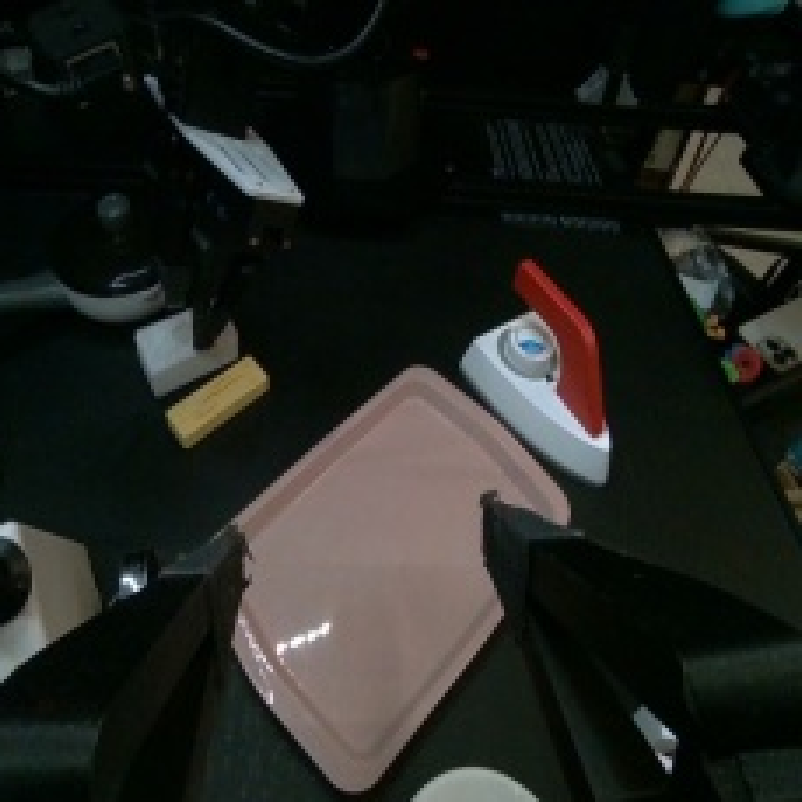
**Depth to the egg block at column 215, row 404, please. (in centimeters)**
From where the picture was taken, the egg block at column 215, row 404 is about 41.5 cm away.

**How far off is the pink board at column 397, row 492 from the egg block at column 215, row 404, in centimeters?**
The estimated distance from the pink board at column 397, row 492 to the egg block at column 215, row 404 is 14.6 cm.

